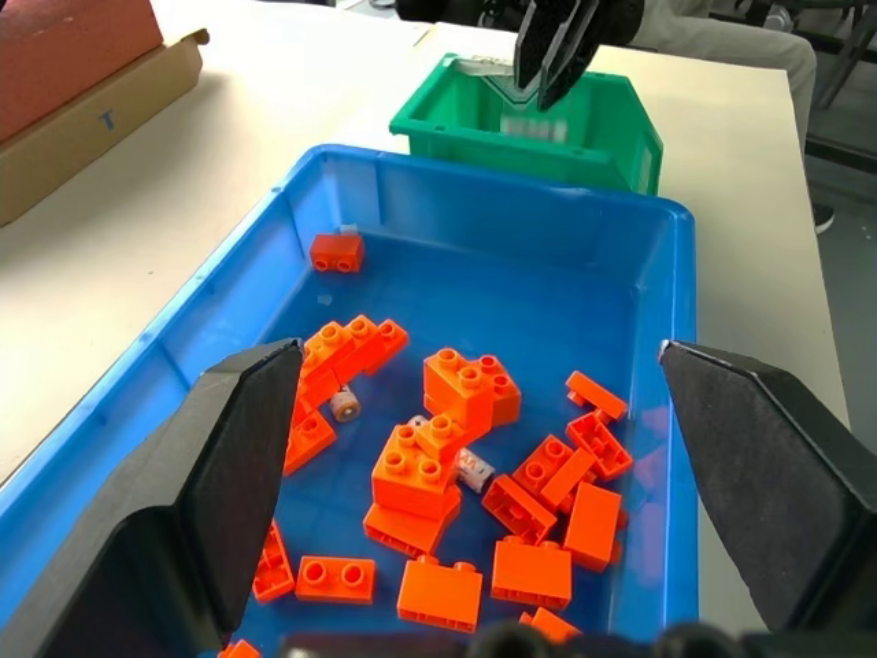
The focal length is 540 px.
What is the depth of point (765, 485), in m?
0.069
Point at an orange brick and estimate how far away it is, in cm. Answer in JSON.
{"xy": [530, 575], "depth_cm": 20.0}
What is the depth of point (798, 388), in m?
0.072
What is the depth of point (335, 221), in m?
0.356
